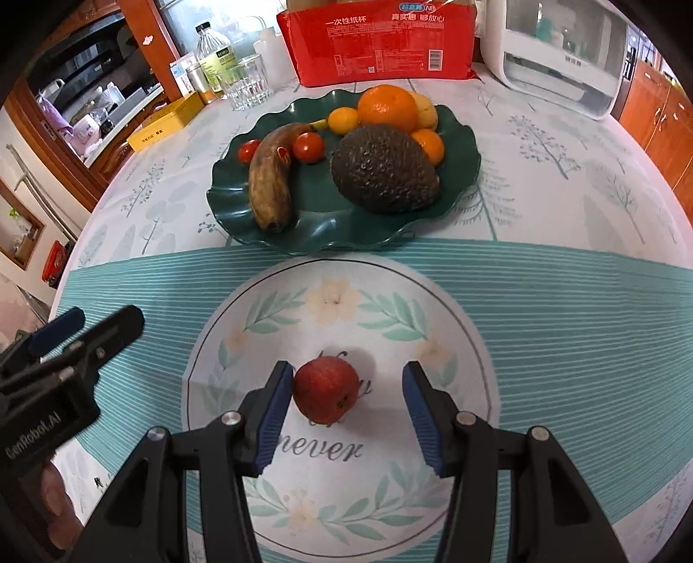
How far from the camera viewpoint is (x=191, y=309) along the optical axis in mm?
183

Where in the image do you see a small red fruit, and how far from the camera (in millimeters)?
(326, 396), 112 millimeters

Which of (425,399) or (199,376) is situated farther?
(199,376)

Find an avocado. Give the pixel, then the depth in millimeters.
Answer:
(383,170), 139 millimeters

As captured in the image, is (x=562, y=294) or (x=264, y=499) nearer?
(x=264, y=499)

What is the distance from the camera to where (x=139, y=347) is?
0.582 ft

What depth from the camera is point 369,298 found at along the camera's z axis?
164mm

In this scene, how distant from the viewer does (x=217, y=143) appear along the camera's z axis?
0.294m

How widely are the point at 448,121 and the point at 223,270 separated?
245mm

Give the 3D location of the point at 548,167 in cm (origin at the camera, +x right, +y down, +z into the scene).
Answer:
(20.7, -13.5, 18.9)

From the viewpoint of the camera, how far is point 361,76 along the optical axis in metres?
0.303

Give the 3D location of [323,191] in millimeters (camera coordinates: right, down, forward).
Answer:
(-19, -85, 199)

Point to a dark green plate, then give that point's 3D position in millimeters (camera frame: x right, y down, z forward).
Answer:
[242,203], at (-88, -79, 198)

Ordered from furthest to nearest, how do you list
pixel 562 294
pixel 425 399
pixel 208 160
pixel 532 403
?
pixel 208 160
pixel 562 294
pixel 532 403
pixel 425 399

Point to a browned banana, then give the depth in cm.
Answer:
(271, 186), 17.2 cm

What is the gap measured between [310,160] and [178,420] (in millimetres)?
234

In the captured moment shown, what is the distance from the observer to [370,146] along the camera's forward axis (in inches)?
5.46

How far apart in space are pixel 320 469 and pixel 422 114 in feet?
0.869

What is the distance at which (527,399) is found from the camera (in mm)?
121

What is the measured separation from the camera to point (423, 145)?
16.7 cm

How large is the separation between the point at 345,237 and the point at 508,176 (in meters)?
0.167
